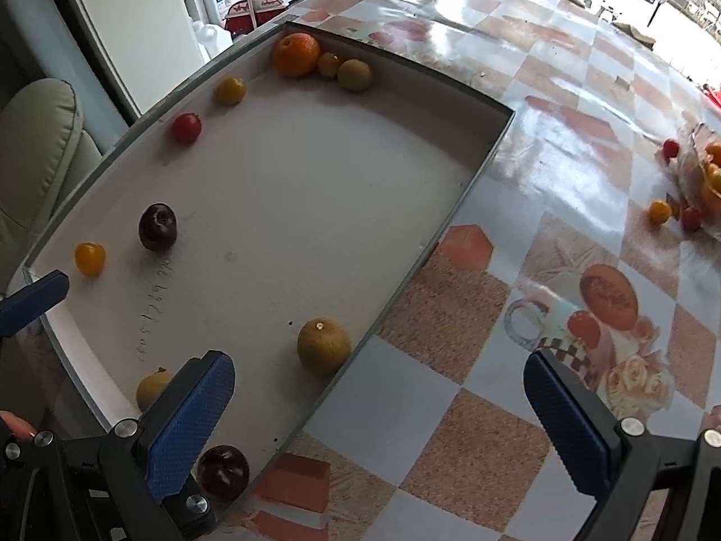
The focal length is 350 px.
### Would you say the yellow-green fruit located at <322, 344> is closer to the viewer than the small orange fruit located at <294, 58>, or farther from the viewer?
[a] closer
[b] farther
a

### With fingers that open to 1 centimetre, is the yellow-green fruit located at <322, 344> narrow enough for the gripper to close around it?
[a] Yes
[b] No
b

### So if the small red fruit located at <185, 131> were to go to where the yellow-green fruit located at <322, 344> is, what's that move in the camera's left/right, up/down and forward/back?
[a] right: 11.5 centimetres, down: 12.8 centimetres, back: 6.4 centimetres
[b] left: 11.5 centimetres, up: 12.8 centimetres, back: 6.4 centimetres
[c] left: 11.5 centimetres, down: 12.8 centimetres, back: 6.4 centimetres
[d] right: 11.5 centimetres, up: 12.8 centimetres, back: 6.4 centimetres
a

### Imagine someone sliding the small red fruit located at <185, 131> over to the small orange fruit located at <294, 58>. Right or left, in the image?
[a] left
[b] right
b

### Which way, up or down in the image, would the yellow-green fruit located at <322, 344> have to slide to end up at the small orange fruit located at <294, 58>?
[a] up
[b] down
a

